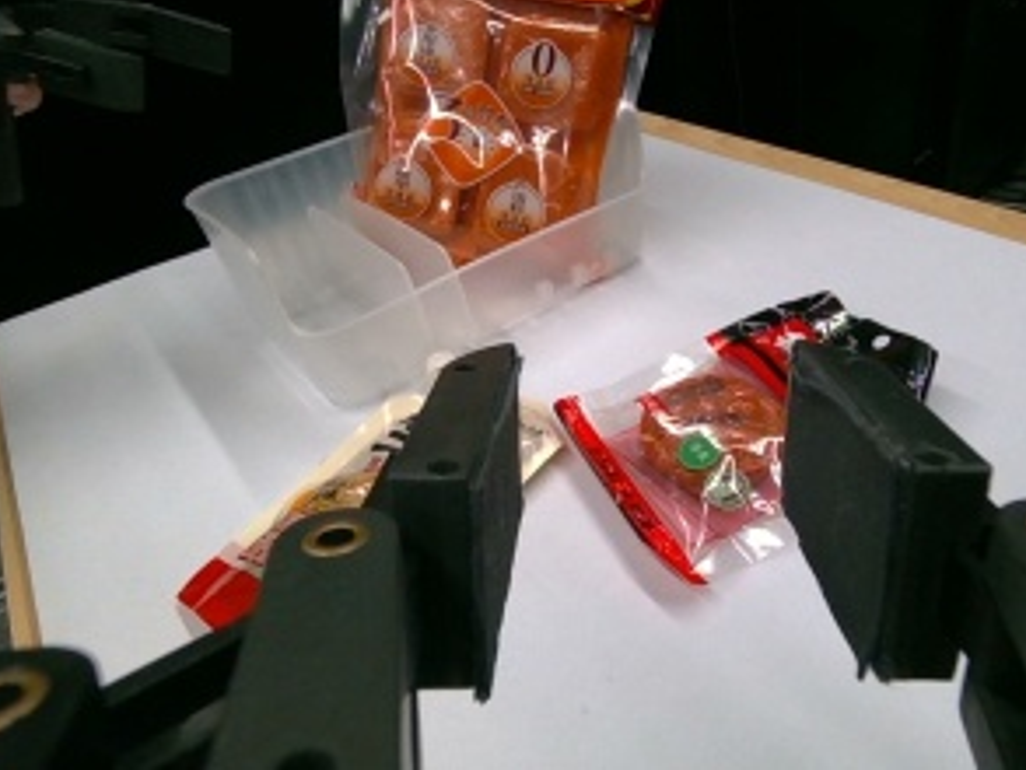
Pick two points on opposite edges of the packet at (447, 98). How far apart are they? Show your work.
Physical size ≈ 17.4 cm
Endpoints: (344, 98), (635, 98)
Size in the image = 635 − 344 = 291 px
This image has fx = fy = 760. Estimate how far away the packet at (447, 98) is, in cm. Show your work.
Depth = focal length × physical size / size in the image = 760 × 17.4 / 291 = 45.4 cm
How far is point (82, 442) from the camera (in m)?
0.39
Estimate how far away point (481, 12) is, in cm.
43.6
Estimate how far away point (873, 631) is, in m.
0.07
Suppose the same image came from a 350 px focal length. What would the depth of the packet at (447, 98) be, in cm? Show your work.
Depth = focal length × physical size / size in the image = 350 × 17.4 / 291 = 20.9 cm
